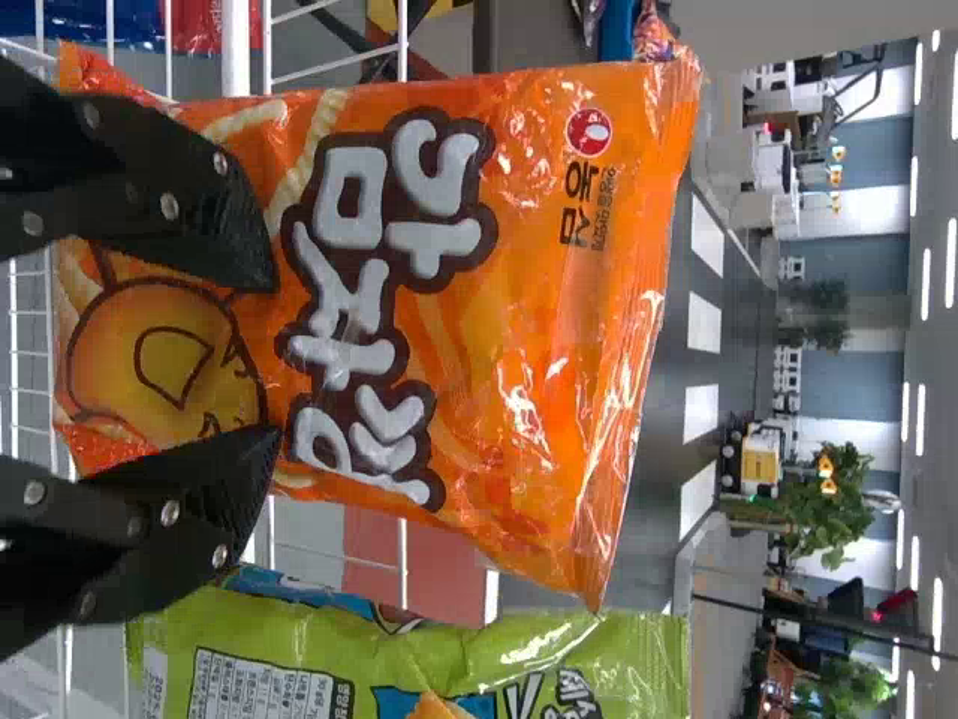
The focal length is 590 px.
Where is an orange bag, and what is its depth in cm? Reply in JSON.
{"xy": [479, 300], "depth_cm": 16.2}
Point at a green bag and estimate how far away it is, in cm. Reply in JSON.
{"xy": [449, 661], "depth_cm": 18.6}
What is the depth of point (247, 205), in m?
0.160
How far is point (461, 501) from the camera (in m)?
0.171
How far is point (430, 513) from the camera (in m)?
0.175
